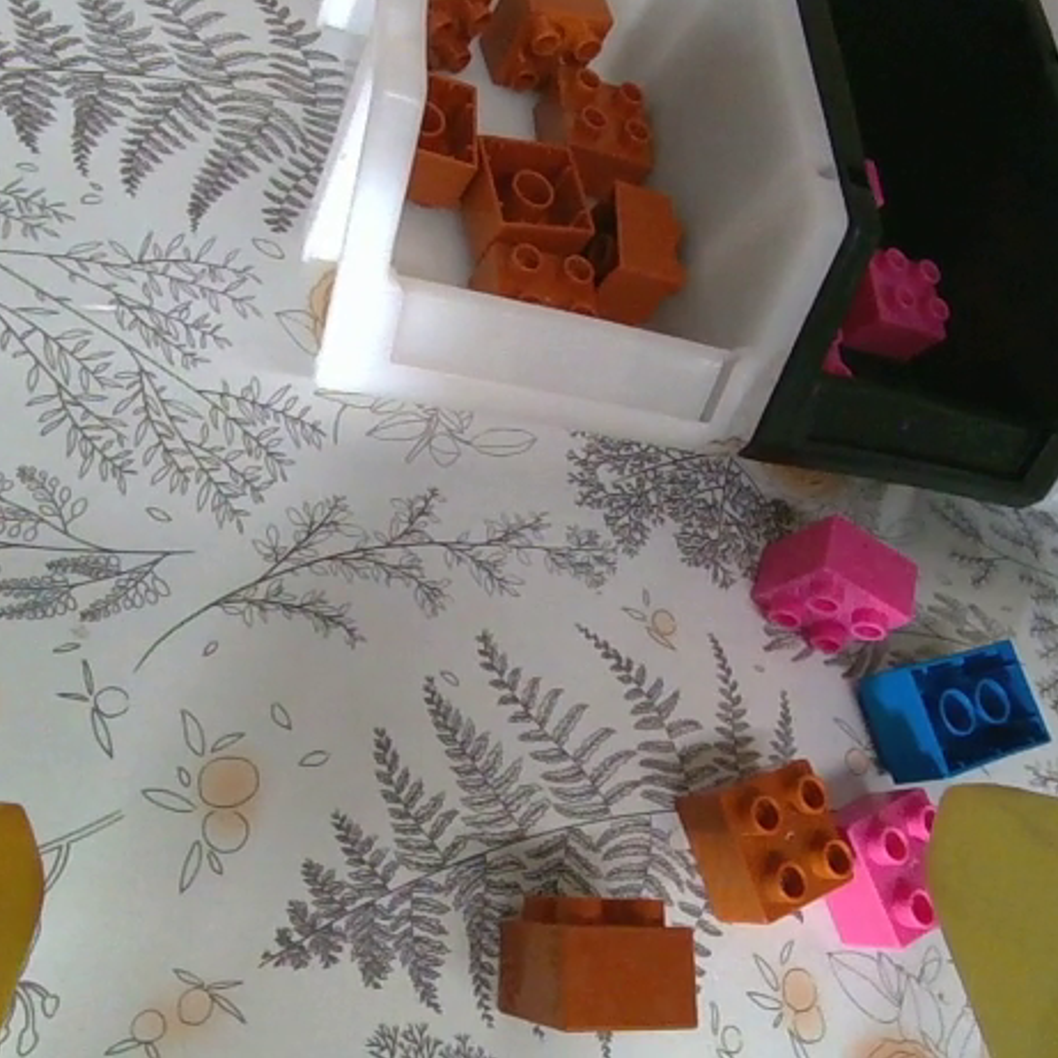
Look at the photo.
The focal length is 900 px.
**Does the orange-brown brick at (x=769, y=850) come after or before the image centre in a right-to-left scan?**
before

**Which vertical line of a 3x3 composition grid lies farther from the orange-brown brick at (x=769, y=850): right or left?**
left

**If the robot finishes with the blue brick at (x=944, y=717) and moves on to the orange brick at (x=590, y=115), is its sideways motion in the image to the left or right?**
left

**Suppose the blue brick at (x=944, y=717) stays put and the orange brick at (x=590, y=115) is blown toward it. Would the orange brick at (x=590, y=115) drift to the right in the photo?**
yes

